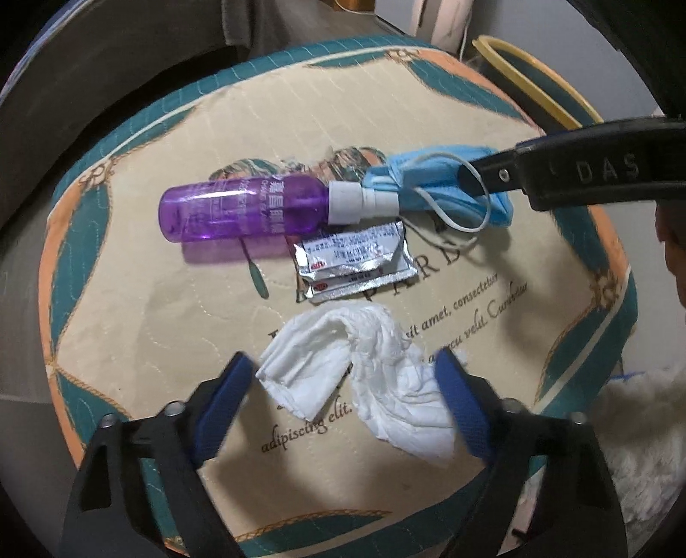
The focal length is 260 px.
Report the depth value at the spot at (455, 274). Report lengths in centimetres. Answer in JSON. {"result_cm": 13.4}
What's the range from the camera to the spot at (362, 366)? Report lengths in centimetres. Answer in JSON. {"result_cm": 10.2}
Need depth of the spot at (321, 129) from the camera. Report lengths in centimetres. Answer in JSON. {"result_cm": 16.3}
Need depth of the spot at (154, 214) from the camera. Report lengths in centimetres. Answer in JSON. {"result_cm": 13.8}
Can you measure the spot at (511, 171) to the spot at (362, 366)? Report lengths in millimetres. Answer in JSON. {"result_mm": 101}
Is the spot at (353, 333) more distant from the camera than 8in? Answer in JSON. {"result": false}
